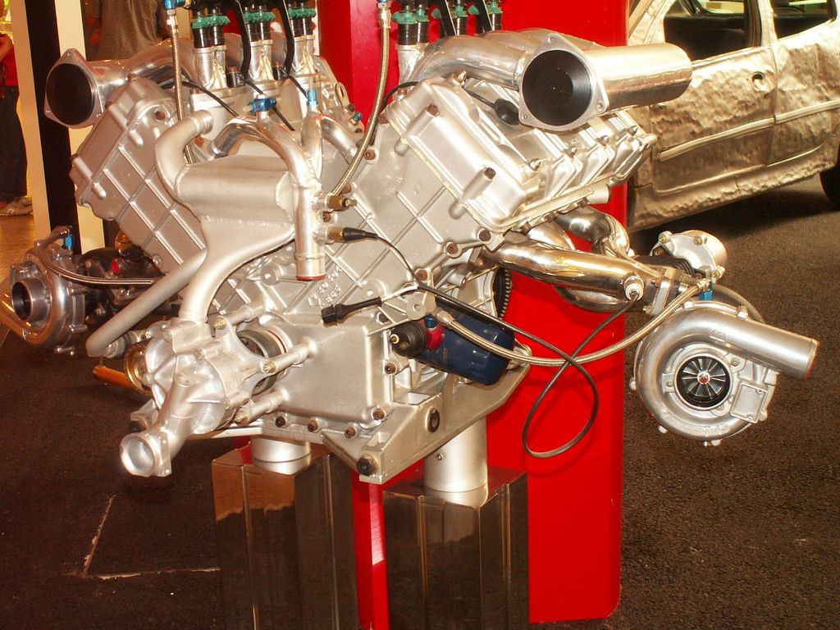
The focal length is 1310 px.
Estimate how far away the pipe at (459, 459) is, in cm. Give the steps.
Edge pixels: (468, 427), (467, 497)
Physical size ≈ 9.8 cm
Apparent size = √((468 − 467)² + (497 − 427)²) = 70 px
Distance from the camera = focal length × physical size / apparent size = 1310 × 9.8 / 70 = 183.4 cm
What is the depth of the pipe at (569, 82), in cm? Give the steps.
Edge pixels: (415, 66), (679, 96)
Physical size ≈ 34.2 cm
Apparent size = √((679 − 415)² + (96 − 66)²) = 266 px
Distance from the camera = focal length × physical size / apparent size = 1310 × 34.2 / 266 = 168.4 cm
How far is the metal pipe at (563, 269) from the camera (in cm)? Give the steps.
Edge pixels: (488, 251), (645, 287)
Physical size ≈ 20.1 cm
Apparent size = √((645 − 488)² + (287 − 251)²) = 161 px
Distance from the camera = focal length × physical size / apparent size = 1310 × 20.1 / 161 = 163.5 cm
